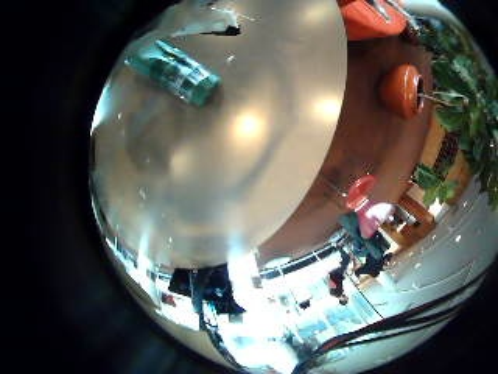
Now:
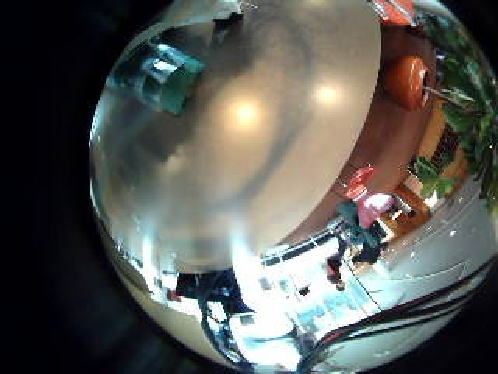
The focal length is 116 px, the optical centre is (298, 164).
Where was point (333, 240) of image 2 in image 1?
[336, 254]
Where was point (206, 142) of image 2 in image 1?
[216, 125]
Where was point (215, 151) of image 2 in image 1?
[222, 132]
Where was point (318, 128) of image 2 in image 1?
[295, 121]
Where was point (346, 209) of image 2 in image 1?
[348, 221]
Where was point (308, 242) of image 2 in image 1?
[310, 256]
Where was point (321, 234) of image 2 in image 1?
[323, 248]
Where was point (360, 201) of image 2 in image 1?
[361, 211]
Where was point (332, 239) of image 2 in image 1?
[334, 253]
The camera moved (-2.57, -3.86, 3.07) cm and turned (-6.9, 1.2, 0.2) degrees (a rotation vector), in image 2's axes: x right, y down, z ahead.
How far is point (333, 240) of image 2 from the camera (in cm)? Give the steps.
Same point in image 1: (336, 254)
Lens distortion: too large to triangulate
Estimated depth: about 291.1 cm
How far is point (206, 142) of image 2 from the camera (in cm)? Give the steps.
Same point in image 1: (216, 125)
Lens distortion: too large to triangulate
Estimated depth: about 6.8 cm
